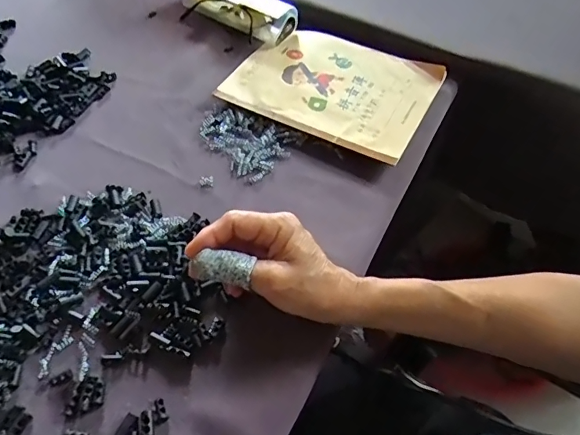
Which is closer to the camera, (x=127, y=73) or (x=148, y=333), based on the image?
(x=148, y=333)

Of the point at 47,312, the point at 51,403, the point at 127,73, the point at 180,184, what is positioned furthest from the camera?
the point at 127,73

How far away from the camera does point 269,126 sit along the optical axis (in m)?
0.471

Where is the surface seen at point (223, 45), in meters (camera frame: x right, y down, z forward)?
(-0.081, -0.209, 0.557)

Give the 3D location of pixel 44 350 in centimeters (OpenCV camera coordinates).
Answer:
(-19.2, 10.3, 35.7)

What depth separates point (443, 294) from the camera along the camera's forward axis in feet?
1.105

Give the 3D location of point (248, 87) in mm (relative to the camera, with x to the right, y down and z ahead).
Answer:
(-45, -139, 492)

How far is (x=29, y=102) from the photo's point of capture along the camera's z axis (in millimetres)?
491

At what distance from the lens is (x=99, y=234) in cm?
40.9

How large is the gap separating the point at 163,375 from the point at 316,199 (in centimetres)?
20.3

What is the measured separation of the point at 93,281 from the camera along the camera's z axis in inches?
15.14

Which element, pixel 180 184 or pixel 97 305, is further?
pixel 180 184

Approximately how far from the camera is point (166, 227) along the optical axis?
1.353 ft

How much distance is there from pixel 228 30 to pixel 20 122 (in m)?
0.261

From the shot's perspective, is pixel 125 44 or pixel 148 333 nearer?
pixel 148 333

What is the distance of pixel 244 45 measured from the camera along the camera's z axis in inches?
21.70

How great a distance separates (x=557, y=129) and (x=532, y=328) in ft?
0.893

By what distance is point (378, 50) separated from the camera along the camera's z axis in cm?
51.9

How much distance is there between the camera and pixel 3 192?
0.441m

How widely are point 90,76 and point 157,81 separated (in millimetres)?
77

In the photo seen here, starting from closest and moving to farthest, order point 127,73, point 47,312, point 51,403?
point 51,403, point 47,312, point 127,73

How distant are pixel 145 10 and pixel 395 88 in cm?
34.3

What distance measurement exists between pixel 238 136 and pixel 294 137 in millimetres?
59
